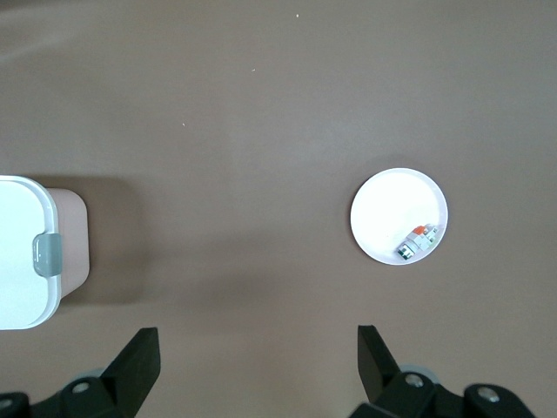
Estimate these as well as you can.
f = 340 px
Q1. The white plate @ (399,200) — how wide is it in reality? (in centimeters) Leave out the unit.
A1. 18.3

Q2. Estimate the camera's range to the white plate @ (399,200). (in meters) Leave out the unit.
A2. 0.645

